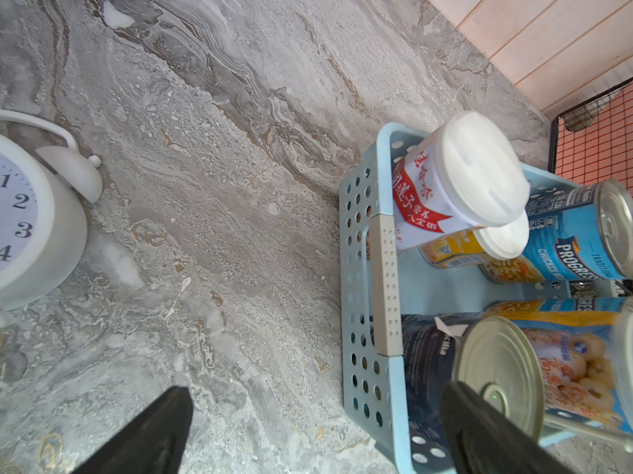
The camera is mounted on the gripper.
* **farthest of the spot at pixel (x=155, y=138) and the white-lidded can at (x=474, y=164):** The spot at pixel (x=155, y=138).
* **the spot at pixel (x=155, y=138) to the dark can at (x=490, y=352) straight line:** 25 centimeters.
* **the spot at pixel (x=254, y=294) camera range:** 20 centimeters.
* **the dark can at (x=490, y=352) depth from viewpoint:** 14 centimeters.
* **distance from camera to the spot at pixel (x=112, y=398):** 16 centimeters.
